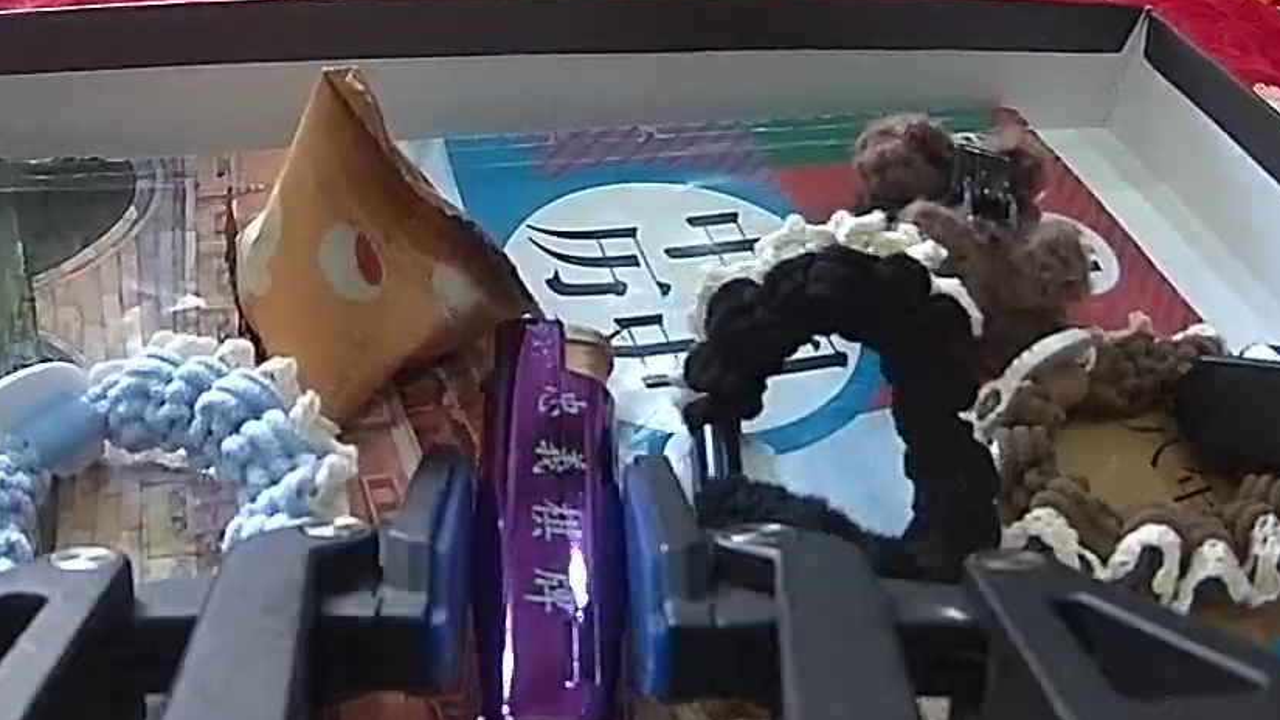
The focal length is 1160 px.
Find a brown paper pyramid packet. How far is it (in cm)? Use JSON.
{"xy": [363, 273], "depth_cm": 17.8}
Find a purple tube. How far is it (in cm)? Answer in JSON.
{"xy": [553, 526], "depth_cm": 13.3}
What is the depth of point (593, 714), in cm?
11.8
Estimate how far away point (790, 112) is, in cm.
27.8
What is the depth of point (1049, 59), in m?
0.295
